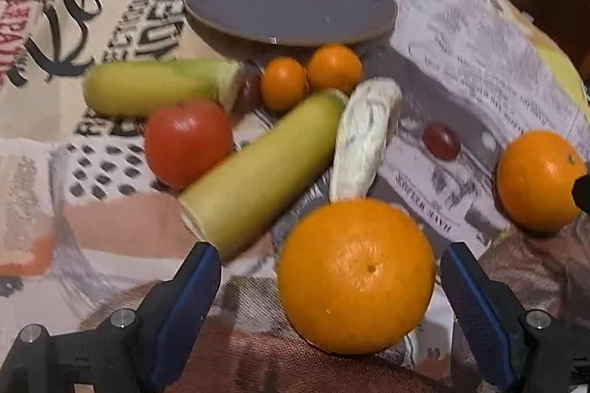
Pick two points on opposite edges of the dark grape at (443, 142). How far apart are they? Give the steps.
Actual size ≈ 2.7 cm
Opposite edges: (423, 132), (459, 150)
Apparent size = √((459 − 423)² + (150 − 132)²) = 40 px
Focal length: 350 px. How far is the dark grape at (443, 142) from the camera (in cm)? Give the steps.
Distance = focal length × actual size / apparent size = 350 × 2.7 / 40 = 23.6 cm
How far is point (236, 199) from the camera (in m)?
0.15
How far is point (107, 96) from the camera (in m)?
0.19
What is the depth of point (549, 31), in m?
1.57
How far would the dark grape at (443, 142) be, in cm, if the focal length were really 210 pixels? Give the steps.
Distance = focal length × actual size / apparent size = 210 × 2.7 / 40 = 14.2 cm
